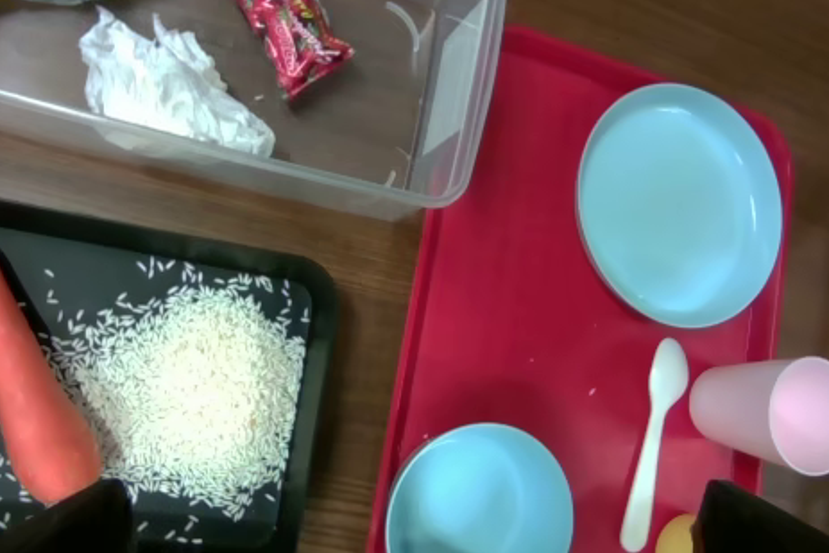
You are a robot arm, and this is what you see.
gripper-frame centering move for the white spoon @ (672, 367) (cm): right: 19.0 and down: 16.3
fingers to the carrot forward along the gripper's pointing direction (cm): 16.0
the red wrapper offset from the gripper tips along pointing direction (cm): 32.1
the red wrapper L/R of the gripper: left
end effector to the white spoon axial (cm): 30.1
